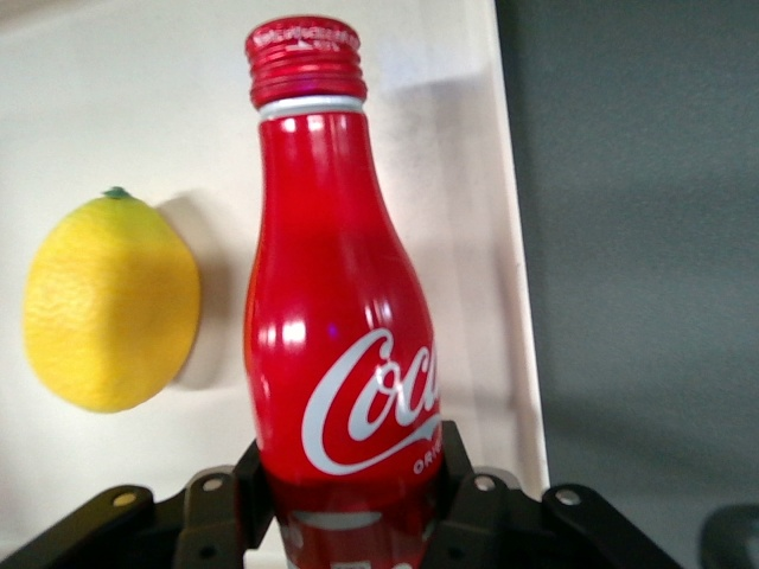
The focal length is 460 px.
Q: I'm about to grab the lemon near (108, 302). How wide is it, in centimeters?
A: 7
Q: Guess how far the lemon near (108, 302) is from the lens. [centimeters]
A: 15
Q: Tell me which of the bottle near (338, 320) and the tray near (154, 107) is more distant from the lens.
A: tray
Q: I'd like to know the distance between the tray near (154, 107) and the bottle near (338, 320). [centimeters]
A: 15
